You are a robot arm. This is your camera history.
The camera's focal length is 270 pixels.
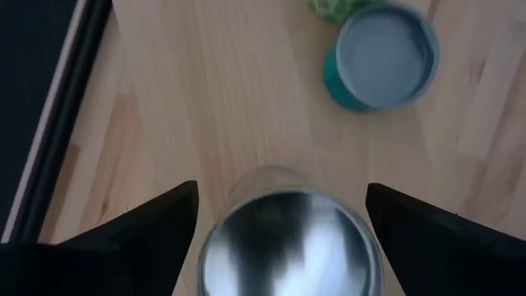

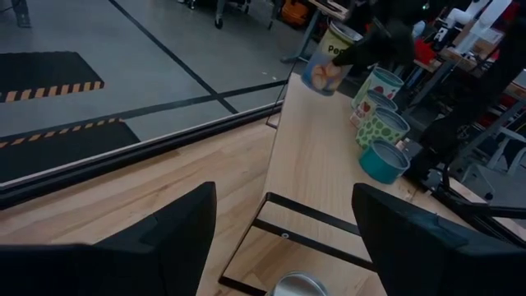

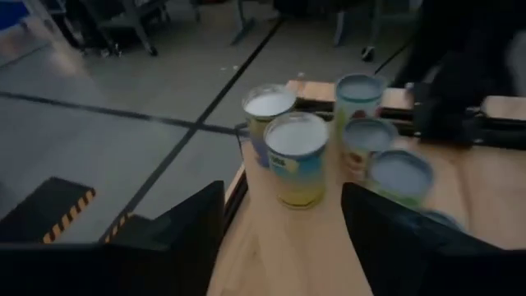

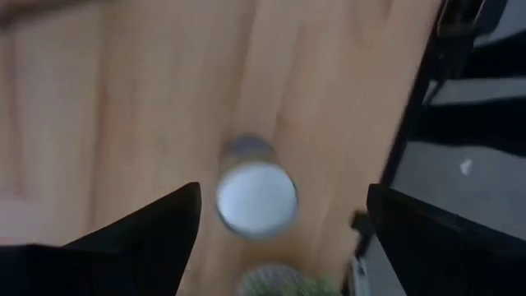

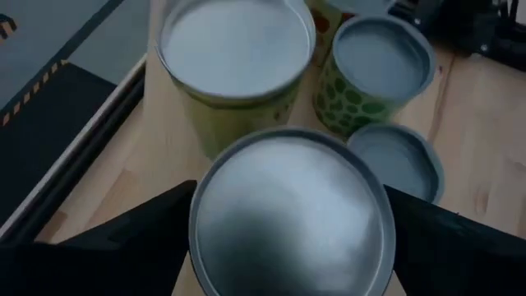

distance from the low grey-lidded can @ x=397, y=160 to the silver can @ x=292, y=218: 12 centimetres
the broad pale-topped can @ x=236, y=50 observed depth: 11 centimetres
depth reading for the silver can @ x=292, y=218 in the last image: 9 centimetres
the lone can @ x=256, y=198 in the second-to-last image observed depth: 22 centimetres
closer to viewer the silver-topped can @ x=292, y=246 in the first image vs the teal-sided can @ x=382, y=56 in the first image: the silver-topped can
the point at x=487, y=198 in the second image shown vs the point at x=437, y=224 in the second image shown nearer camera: the point at x=437, y=224 in the second image shown
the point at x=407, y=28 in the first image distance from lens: 17 centimetres
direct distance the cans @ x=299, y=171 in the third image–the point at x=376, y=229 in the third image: 19 centimetres
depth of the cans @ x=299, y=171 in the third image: 28 centimetres
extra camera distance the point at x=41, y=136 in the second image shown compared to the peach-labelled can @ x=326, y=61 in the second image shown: 95 centimetres
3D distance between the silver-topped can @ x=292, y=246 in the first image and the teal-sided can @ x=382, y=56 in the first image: 14 centimetres
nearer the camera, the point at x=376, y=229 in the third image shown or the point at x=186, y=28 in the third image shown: the point at x=376, y=229 in the third image shown
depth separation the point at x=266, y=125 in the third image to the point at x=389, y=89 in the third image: 38 centimetres
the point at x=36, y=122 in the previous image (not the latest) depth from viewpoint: 27 centimetres
